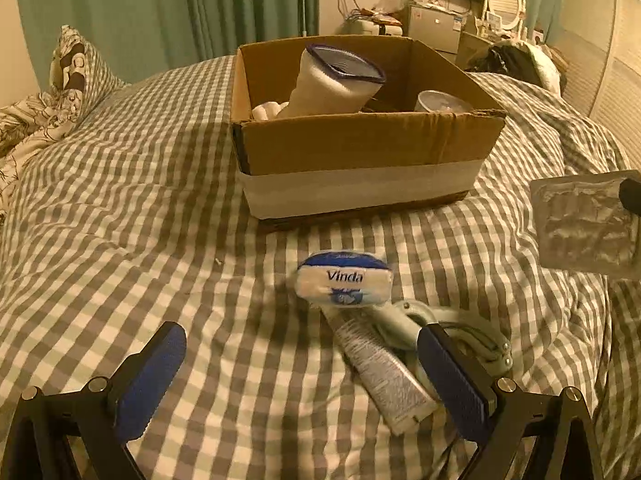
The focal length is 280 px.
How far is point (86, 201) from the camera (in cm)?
23.6
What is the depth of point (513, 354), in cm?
15.1
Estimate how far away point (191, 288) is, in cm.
19.7
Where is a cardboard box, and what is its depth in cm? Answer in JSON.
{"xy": [389, 153], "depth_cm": 18.0}
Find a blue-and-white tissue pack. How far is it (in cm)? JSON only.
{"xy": [336, 277], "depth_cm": 14.4}
